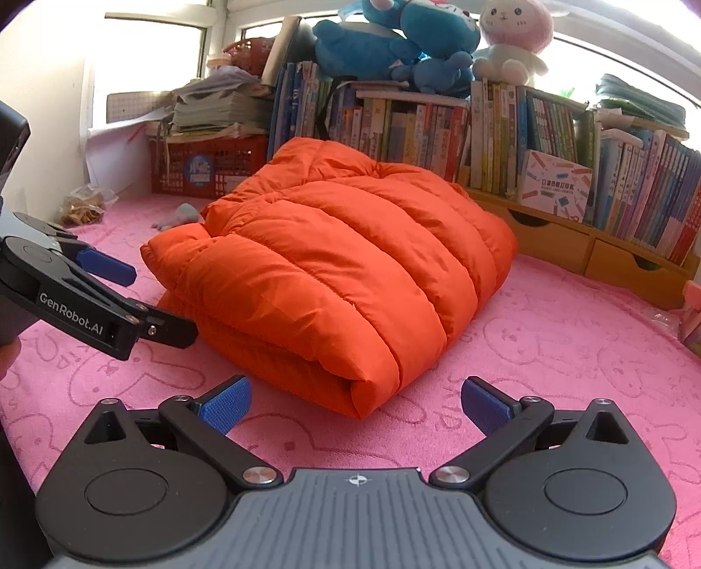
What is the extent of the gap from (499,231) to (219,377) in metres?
0.281

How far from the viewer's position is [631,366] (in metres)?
0.252

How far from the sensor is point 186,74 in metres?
0.670

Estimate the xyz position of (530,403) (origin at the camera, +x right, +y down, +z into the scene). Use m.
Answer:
(0.052, 0.030, 0.085)

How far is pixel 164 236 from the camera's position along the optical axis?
0.736 ft

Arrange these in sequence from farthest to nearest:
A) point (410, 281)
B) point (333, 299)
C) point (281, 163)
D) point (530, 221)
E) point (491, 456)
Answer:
point (530, 221) → point (281, 163) → point (410, 281) → point (333, 299) → point (491, 456)

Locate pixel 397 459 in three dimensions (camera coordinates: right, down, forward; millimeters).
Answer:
(22, 86, 165)

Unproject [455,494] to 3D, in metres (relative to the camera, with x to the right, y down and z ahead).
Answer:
(0.018, 0.035, 0.051)

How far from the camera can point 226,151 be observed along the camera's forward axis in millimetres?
584

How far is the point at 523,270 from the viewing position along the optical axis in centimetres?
43.7

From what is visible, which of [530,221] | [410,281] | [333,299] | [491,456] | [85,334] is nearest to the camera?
[491,456]

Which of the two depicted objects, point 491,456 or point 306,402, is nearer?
point 491,456

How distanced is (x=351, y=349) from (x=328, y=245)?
0.072 meters

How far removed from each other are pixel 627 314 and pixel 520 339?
0.826 feet

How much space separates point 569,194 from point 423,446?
0.461m

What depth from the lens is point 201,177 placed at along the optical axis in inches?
24.83

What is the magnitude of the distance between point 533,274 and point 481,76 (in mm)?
362

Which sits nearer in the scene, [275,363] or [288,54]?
[275,363]

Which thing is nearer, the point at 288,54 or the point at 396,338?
the point at 396,338

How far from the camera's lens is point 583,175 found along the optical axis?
0.397 m

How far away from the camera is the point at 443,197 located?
0.291m

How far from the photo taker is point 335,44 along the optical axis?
0.448m

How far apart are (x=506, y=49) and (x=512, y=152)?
0.209 m
